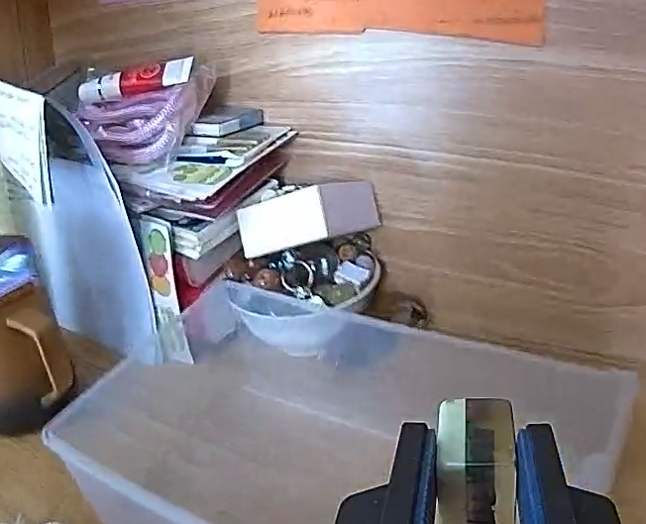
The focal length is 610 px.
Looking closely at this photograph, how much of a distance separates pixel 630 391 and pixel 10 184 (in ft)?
1.541

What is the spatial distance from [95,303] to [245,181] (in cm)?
16.0

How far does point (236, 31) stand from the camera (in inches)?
17.50

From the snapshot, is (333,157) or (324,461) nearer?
(324,461)

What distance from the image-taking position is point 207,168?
40.4 cm

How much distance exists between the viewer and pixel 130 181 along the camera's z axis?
40.2cm

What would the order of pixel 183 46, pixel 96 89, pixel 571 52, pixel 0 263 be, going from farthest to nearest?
1. pixel 183 46
2. pixel 96 89
3. pixel 571 52
4. pixel 0 263

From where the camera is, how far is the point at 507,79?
35.7 centimetres

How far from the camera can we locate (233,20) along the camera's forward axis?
0.442 m

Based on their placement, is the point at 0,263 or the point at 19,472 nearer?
the point at 0,263

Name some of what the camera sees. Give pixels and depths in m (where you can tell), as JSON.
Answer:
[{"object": "small resin block", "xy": [476, 479], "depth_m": 0.104}, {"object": "clear bin", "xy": [583, 405]}]

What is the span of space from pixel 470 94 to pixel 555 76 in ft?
0.188

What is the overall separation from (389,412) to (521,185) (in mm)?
169

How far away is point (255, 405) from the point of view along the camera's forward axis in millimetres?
398

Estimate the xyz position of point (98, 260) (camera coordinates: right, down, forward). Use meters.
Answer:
(-0.171, -0.003, 0.442)

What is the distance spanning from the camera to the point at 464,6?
0.349 meters

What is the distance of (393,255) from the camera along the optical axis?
1.500ft

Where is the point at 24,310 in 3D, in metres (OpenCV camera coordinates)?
(-0.195, 0.028, 0.361)
